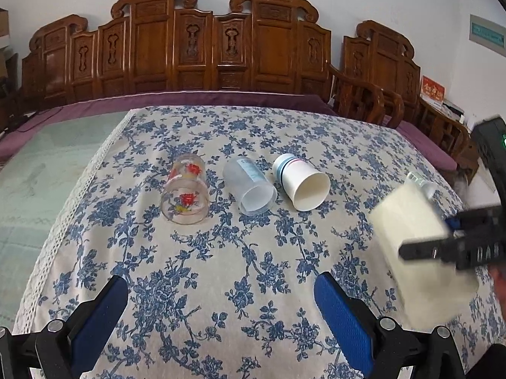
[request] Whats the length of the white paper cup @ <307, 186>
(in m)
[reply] 0.101 meters.
